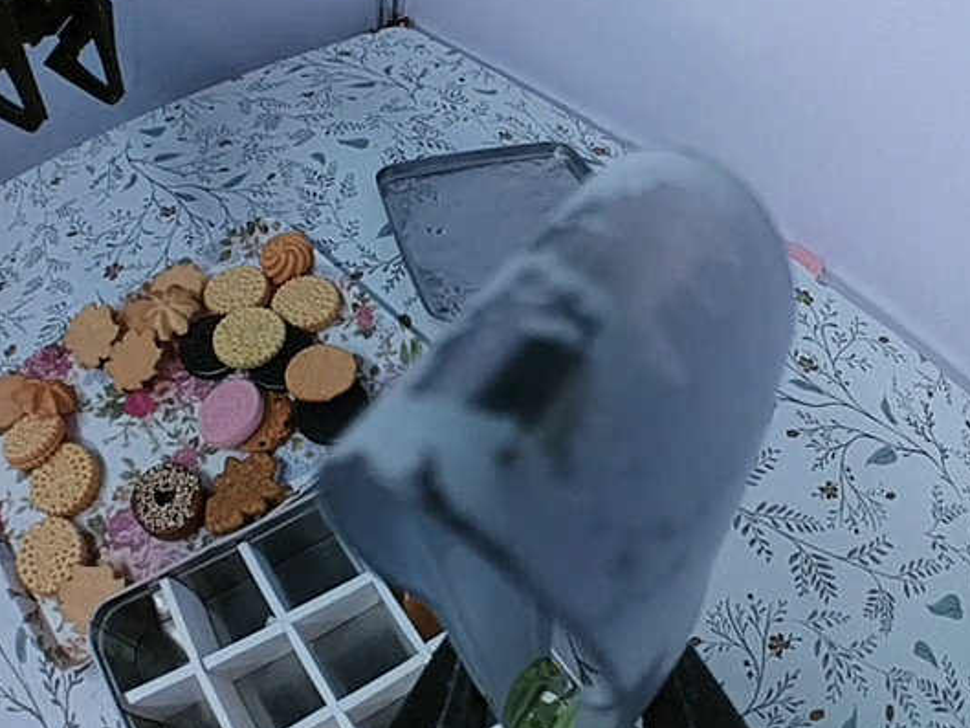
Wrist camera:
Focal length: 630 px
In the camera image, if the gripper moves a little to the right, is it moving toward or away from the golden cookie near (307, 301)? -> away from
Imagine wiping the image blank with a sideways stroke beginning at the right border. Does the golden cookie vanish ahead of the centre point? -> no
